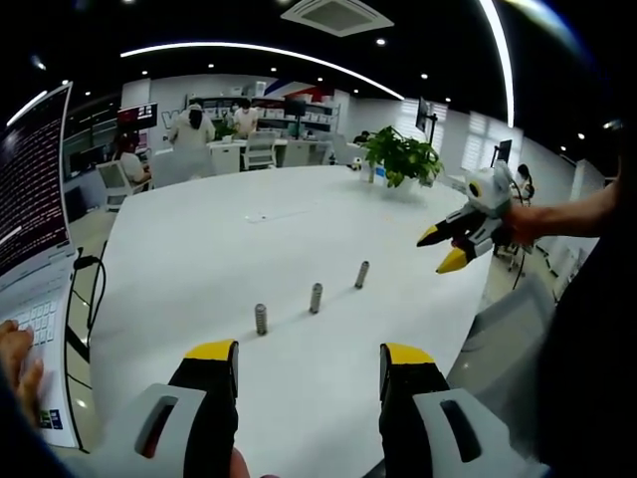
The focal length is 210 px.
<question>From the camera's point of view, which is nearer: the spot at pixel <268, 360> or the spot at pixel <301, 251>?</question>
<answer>The spot at pixel <268, 360>.</answer>
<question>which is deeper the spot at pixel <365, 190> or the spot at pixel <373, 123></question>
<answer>The spot at pixel <373, 123>.</answer>
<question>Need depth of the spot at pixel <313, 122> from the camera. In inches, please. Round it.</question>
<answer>~226 inches.</answer>
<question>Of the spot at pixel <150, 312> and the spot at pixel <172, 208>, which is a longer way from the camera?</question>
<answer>The spot at pixel <172, 208>.</answer>
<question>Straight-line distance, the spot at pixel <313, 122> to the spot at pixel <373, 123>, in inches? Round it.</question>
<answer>~79 inches.</answer>
